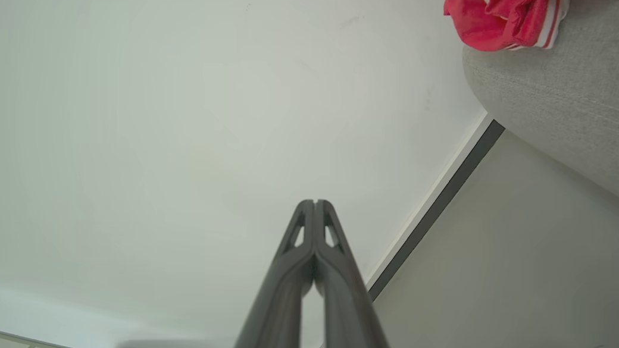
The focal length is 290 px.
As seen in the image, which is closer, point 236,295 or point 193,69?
point 193,69

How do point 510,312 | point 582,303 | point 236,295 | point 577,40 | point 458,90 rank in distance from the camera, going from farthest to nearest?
point 236,295
point 458,90
point 510,312
point 582,303
point 577,40

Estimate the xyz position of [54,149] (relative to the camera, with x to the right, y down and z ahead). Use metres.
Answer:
(-0.561, -0.055, 0.645)

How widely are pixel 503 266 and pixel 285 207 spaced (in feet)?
1.622

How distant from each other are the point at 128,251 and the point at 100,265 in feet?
0.339

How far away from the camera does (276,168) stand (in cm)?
69.3

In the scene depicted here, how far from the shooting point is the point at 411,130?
663 millimetres

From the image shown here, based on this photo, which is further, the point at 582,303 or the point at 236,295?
the point at 236,295

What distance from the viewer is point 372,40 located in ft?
1.884

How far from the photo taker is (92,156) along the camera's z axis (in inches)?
25.96

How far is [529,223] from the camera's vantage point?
53.4 cm

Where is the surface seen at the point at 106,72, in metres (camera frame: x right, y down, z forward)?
(-0.395, -0.197, 0.582)

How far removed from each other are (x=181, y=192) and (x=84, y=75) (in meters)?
0.301

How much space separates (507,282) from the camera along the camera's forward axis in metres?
0.532

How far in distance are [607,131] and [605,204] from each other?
357mm

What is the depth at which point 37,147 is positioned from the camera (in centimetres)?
64.2

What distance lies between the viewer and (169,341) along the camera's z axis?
98.1 cm

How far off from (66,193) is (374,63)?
2.499 feet

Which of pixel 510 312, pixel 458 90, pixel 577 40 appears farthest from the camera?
pixel 458 90

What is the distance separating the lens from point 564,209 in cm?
48.1

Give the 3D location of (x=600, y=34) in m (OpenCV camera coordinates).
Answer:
(0.195, -0.094, 0.185)

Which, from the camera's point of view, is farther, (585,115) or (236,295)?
(236,295)

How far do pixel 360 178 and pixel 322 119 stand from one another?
0.175m
